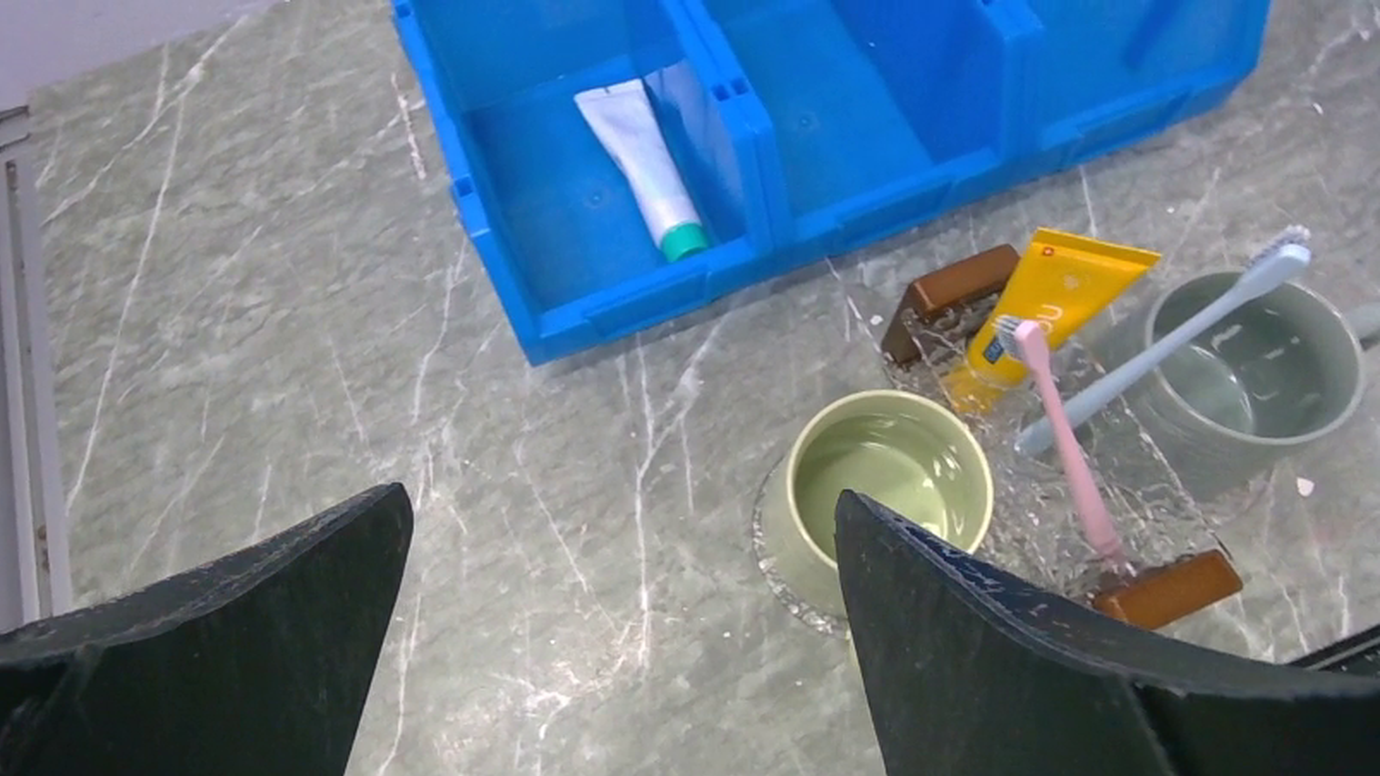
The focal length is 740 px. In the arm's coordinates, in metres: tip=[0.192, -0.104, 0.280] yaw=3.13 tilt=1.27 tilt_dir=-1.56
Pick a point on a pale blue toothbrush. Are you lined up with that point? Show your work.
Pale blue toothbrush: pixel (1281, 261)
Where the gripper would land if lowered straight down: (668, 636)
Error right in the image ≈ 0.213 m
Error up in the image ≈ 0.102 m
Image right, in the arm's axes = (cos(yaw), sin(yaw)) = (cos(3.13), sin(3.13)) = (-1.000, 0.012)
Image up, in the arm's axes = (-sin(yaw), cos(yaw)) = (-0.012, -1.000)
Move = error right × image right + error up × image up = 0.213 × (-1.000, 0.012) + 0.102 × (-0.012, -1.000) = (-0.214, -0.099) m
Goal = tip + move = (0.192, -0.104) + (-0.214, -0.099) = (-0.022, -0.203) m
Distance to move = √((-0.214)² + (-0.099)²) = 0.236 m
Lined up (within 0.02 m)? 0.236 ≥ 0.02, so no
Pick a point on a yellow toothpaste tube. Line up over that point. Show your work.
Yellow toothpaste tube: pixel (1073, 273)
Where the gripper would land if lowered straight down: (668, 636)
Error right in the image ≈ 0.169 m
Error up in the image ≈ 0.127 m
Image right, in the arm's axes = (cos(yaw), sin(yaw)) = (cos(3.13), sin(3.13)) = (-1.000, 0.012)
Image up, in the arm's axes = (-sin(yaw), cos(yaw)) = (-0.012, -1.000)
Move = error right × image right + error up × image up = 0.169 × (-1.000, 0.012) + 0.127 × (-0.012, -1.000) = (-0.171, -0.125) m
Goal = tip + move = (0.192, -0.104) + (-0.171, -0.125) = (0.021, -0.229) m
Distance to move = √((-0.171)² + (-0.125)²) = 0.212 m
Already lined up (within 0.02 m)? 0.212 ≥ 0.02, so no
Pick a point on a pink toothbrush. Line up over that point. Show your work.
Pink toothbrush: pixel (1023, 335)
Where the gripper would land if lowered straight down: (668, 636)
Error right in the image ≈ 0.139 m
Error up in the image ≈ 0.094 m
Image right, in the arm's axes = (cos(yaw), sin(yaw)) = (cos(3.13), sin(3.13)) = (-1.000, 0.012)
Image up, in the arm's axes = (-sin(yaw), cos(yaw)) = (-0.012, -1.000)
Move = error right × image right + error up × image up = 0.139 × (-1.000, 0.012) + 0.094 × (-0.012, -1.000) = (-0.140, -0.092) m
Goal = tip + move = (0.192, -0.104) + (-0.140, -0.092) = (0.052, -0.196) m
Distance to move = √((-0.140)² + (-0.092)²) = 0.168 m
Already lined up (within 0.02 m)? 0.168 ≥ 0.02, so no
